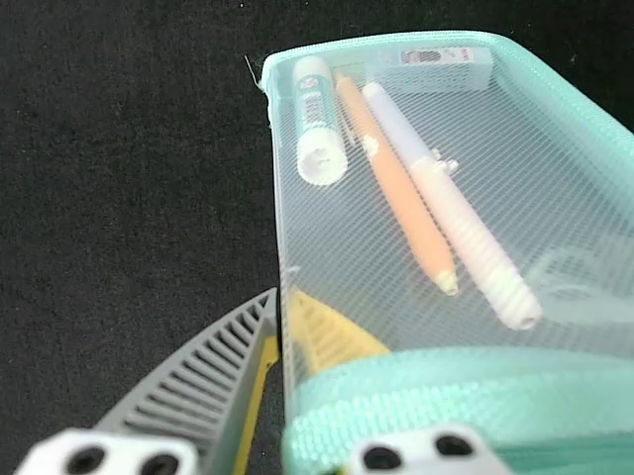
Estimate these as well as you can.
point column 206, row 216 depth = 22.3 cm
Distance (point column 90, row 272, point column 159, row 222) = 4.6 cm
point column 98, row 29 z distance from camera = 20.4 cm
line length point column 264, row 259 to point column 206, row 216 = 3.6 cm
